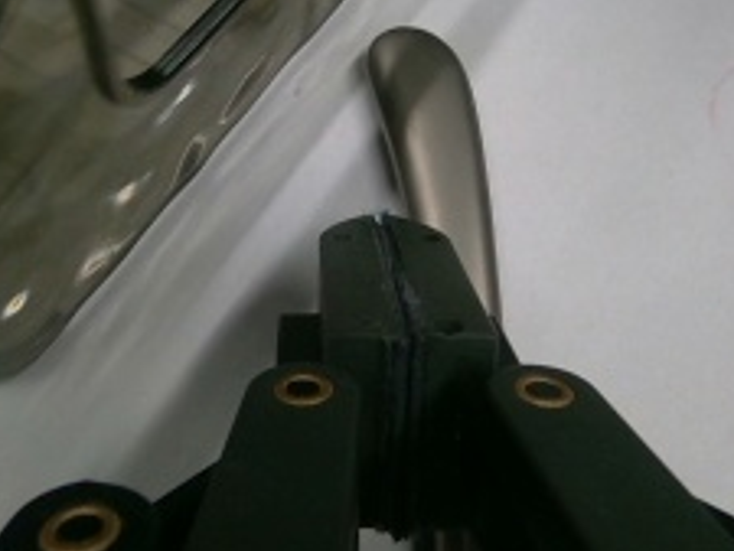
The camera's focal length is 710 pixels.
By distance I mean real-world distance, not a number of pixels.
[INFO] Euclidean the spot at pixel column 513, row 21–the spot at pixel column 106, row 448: 0.115 m
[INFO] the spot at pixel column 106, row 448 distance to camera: 0.102 m
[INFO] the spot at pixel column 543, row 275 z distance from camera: 0.124 m
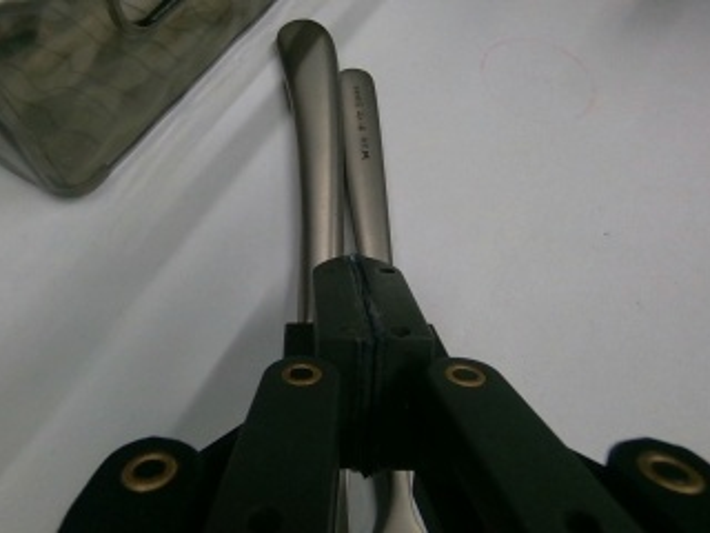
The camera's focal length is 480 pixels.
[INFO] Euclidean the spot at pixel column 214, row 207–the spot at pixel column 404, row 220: 0.054 m
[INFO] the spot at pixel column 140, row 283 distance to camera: 0.121 m
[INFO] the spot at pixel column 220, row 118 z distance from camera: 0.146 m
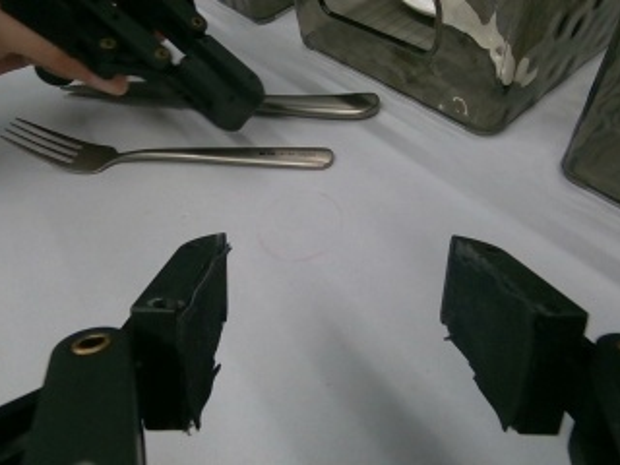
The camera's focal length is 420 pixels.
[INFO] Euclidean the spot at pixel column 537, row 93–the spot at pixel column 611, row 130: 0.057 m
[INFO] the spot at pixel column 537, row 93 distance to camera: 0.202 m
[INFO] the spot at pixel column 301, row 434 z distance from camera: 0.139 m
